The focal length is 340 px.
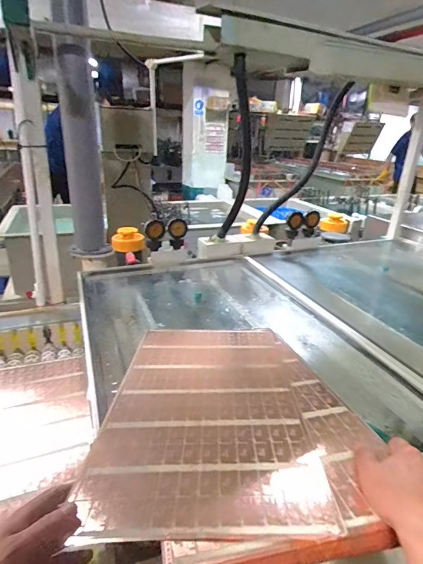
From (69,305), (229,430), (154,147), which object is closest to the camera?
(229,430)

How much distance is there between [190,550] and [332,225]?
1800 millimetres

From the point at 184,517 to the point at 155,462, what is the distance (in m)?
0.087

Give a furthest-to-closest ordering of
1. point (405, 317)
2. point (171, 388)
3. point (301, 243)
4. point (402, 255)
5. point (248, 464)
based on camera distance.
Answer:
point (402, 255)
point (301, 243)
point (405, 317)
point (171, 388)
point (248, 464)

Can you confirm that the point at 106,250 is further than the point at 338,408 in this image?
Yes

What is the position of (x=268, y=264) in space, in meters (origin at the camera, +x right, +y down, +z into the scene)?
(0.228, -0.069, 1.350)

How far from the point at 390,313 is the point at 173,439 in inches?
32.94

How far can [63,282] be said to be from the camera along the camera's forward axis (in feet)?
3.953

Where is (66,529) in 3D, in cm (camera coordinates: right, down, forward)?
(-15.1, 25.7, 35.3)

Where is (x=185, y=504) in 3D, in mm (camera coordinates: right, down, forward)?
(-29, 247, 378)

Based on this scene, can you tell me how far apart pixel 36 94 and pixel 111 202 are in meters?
1.290

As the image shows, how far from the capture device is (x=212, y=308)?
3.297 feet

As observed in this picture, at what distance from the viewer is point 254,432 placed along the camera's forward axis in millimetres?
486

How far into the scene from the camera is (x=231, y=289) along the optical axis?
1.391 metres

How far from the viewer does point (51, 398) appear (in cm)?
86.2

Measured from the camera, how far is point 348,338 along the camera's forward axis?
0.873 m

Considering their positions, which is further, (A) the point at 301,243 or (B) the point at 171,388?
(A) the point at 301,243

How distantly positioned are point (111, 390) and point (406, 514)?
0.503 meters

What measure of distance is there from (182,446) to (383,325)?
736 mm

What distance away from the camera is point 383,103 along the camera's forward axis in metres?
1.561

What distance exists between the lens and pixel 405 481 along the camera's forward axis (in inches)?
13.98

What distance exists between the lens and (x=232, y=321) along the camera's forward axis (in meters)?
0.938

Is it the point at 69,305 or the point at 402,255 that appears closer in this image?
the point at 69,305
